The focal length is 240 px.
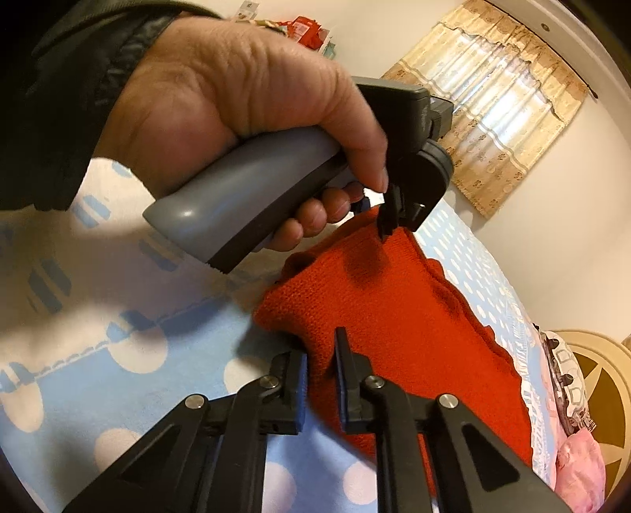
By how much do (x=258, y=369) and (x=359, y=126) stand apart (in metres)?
0.122

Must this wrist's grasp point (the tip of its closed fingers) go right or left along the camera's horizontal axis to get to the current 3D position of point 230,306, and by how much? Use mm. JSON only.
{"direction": "left", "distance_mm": 47}

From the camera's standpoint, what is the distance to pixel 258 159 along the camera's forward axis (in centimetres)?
8.2

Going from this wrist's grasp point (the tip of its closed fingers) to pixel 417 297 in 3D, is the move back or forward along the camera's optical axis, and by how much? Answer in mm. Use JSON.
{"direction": "forward", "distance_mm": 93}

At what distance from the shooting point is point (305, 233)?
12.3 cm

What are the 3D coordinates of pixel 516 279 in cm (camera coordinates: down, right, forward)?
(6.9, 172.3, 157.1)

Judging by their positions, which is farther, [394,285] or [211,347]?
[394,285]

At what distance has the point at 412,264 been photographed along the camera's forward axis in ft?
0.832

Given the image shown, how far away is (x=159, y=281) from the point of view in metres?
0.104

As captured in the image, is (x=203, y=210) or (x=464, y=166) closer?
(x=203, y=210)

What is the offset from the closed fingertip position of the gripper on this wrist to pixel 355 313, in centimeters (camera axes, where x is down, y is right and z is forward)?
(-1.1, 2.3, 1.6)

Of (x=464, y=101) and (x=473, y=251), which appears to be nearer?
(x=473, y=251)

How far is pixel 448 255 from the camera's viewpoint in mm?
425

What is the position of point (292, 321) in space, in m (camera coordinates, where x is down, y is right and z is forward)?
(0.022, -0.011, 0.107)

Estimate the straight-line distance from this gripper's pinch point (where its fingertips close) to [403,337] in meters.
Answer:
0.077

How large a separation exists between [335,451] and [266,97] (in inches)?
6.16

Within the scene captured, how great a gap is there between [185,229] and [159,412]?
72 millimetres

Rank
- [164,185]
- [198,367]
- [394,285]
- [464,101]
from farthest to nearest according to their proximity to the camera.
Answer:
[464,101] → [394,285] → [198,367] → [164,185]

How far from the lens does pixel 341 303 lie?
138mm

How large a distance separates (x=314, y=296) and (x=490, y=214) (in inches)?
80.31

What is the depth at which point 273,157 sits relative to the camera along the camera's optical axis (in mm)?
85

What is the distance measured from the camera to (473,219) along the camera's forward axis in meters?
1.675

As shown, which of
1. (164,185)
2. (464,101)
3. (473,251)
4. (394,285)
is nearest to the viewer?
(164,185)

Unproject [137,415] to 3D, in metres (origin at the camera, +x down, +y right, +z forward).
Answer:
(0.056, -0.070, 0.062)

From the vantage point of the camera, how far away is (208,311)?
113mm

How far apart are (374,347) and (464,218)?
2.038 m
